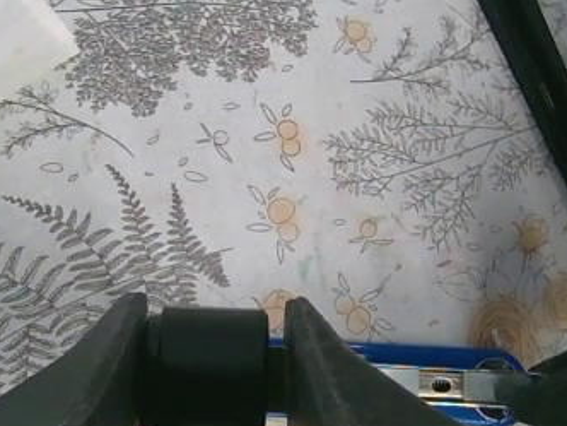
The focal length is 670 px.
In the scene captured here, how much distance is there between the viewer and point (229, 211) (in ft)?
0.945

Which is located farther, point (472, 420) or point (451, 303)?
point (451, 303)

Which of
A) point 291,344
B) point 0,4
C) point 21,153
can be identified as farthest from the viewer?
point 21,153

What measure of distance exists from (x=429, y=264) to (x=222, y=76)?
130 mm

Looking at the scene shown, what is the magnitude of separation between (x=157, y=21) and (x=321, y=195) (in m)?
0.105

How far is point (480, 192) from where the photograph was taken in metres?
0.334

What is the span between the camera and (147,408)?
5.17 inches

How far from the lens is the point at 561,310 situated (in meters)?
0.343

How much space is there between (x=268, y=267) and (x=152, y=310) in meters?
0.054

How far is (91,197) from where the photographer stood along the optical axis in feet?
0.880

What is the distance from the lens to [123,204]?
0.893ft

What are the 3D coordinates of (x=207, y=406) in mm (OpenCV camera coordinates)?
(-15, 39, 131)

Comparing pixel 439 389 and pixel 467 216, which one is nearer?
pixel 439 389

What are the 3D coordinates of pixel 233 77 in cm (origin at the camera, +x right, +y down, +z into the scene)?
(-2.3, -6.0, 29.5)

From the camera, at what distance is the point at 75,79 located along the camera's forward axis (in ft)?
0.889

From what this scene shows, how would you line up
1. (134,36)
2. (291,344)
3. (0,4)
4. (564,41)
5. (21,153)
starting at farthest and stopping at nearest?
1. (564,41)
2. (134,36)
3. (21,153)
4. (0,4)
5. (291,344)

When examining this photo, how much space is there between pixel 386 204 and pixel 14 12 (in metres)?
0.179

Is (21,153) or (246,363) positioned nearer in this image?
(246,363)

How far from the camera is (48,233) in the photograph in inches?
10.26

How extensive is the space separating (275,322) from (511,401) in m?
0.106

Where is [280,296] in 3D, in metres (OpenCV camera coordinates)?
(-0.002, 0.037, 0.292)

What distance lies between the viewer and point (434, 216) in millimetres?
323

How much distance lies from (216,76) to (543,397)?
0.191m
